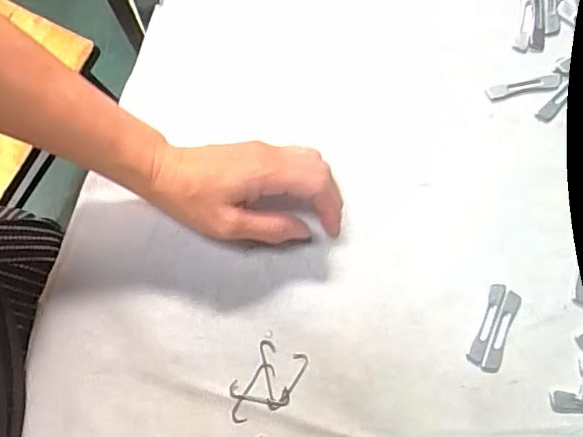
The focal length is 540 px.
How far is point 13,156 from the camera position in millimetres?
589

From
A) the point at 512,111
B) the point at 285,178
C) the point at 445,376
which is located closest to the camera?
the point at 285,178

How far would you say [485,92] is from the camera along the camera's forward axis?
0.422m

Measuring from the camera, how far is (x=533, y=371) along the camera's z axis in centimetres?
37.7

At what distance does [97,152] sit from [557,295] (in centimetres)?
32.6

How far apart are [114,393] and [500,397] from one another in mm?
268

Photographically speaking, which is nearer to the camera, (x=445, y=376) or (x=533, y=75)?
(x=445, y=376)

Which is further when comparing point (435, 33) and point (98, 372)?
point (435, 33)

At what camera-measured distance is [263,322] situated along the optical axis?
388mm

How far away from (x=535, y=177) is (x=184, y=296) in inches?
10.84

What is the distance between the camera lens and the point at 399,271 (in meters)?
0.394

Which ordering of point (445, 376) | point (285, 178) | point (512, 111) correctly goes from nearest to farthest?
point (285, 178) → point (445, 376) → point (512, 111)

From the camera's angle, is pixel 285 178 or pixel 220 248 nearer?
pixel 285 178

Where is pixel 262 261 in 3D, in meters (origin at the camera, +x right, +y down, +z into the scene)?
(-0.021, 0.032, 0.396)

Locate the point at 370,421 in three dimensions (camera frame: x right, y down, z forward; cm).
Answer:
(5.4, 13.9, 37.1)

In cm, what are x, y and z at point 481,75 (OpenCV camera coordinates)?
(14.8, -11.2, 42.4)

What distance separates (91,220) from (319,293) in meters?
0.176

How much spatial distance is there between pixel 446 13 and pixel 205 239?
0.867ft

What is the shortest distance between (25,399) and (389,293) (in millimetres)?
265

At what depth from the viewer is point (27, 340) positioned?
1.291 feet

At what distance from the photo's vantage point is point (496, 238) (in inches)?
15.61

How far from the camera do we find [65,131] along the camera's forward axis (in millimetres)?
313

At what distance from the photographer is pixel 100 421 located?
0.377m
